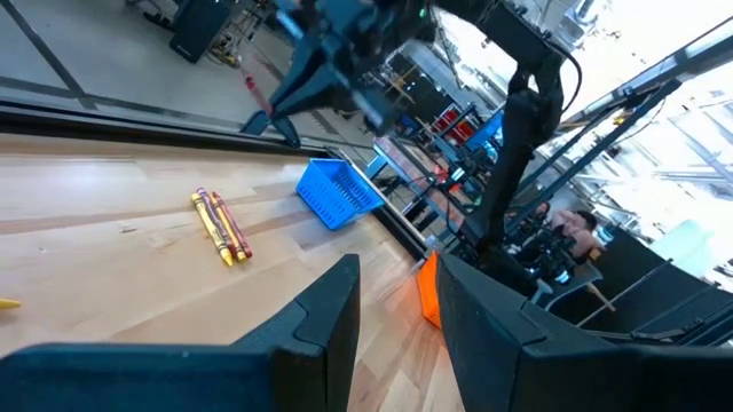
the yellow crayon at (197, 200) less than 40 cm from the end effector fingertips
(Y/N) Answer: Y
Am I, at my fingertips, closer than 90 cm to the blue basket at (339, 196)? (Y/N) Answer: Y
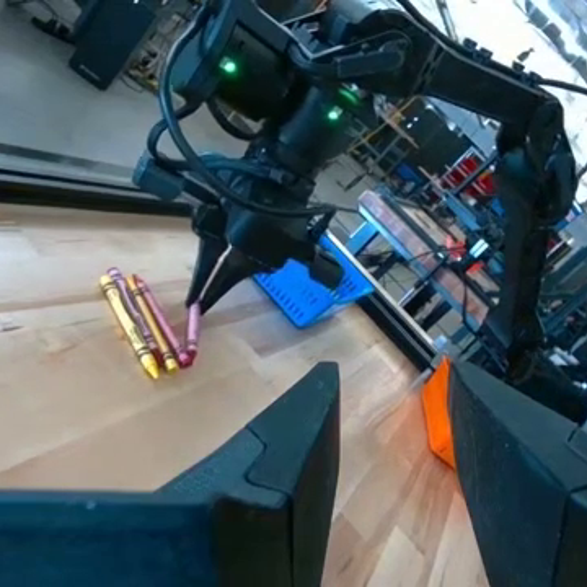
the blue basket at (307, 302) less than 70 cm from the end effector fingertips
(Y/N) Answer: Y
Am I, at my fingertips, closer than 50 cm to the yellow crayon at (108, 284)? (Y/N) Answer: Y
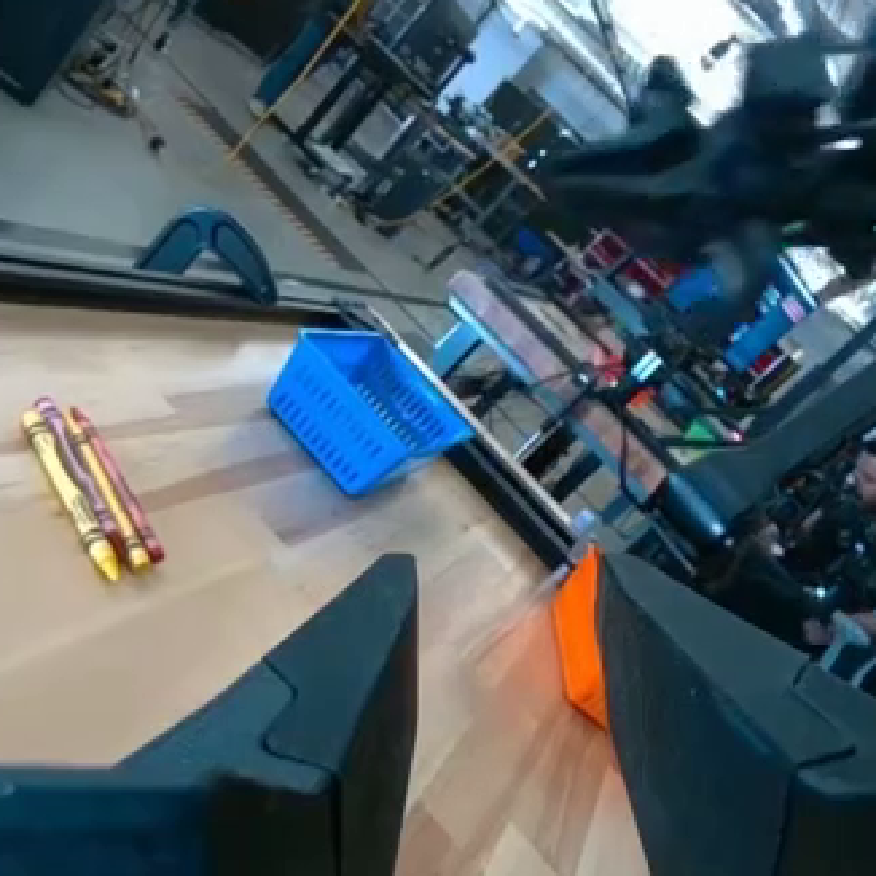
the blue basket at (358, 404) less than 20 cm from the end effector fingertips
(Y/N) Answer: N
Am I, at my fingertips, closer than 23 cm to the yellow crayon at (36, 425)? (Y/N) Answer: N
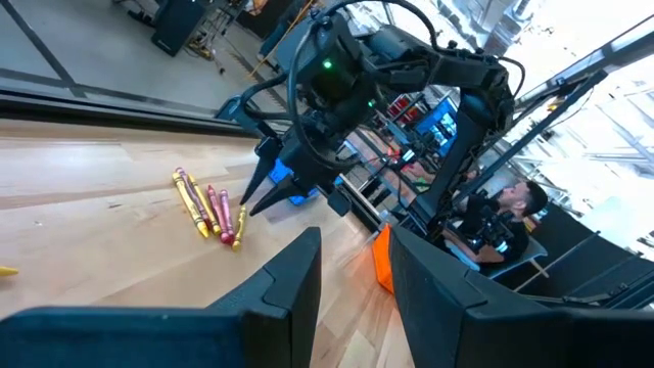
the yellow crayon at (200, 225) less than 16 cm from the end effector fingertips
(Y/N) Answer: N
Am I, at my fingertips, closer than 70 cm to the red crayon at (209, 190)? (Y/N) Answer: Y
